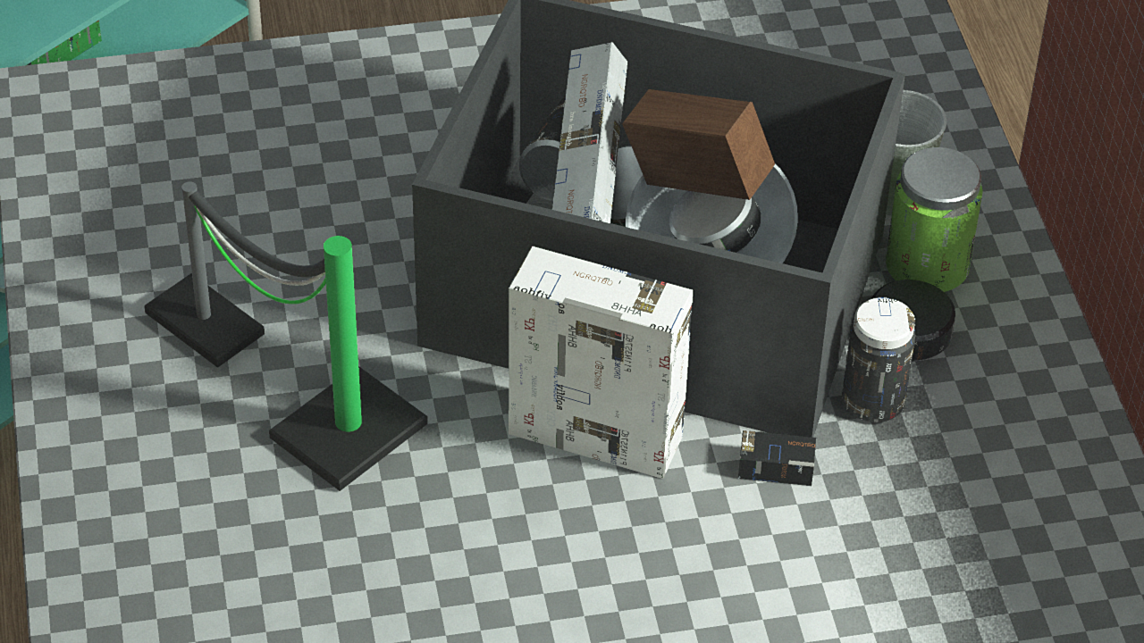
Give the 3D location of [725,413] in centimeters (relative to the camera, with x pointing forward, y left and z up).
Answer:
(268.5, -14.7, -8.8)

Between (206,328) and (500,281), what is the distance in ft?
1.018

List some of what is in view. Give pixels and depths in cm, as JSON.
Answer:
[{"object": "box", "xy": [598, 361], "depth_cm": 255.8}, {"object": "jar", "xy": [879, 360], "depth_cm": 262.6}]

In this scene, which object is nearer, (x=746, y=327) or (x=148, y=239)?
(x=746, y=327)

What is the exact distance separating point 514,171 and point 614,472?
0.422 meters

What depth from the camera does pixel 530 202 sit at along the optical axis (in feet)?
9.228

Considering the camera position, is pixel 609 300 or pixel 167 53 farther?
pixel 167 53

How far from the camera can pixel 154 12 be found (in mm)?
3728

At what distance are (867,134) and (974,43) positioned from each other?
166.2 centimetres

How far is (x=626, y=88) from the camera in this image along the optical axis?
282.9 centimetres

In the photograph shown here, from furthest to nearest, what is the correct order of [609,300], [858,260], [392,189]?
[392,189] → [858,260] → [609,300]

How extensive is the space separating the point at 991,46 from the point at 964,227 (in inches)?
66.11

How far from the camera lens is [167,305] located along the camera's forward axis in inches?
108.94

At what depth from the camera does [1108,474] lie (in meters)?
2.656

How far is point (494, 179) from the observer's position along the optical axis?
2861mm

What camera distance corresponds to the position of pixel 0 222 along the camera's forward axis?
2.867 meters

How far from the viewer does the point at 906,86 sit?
3.034m

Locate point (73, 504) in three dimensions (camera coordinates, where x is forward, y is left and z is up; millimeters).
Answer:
(2609, 465, -171)
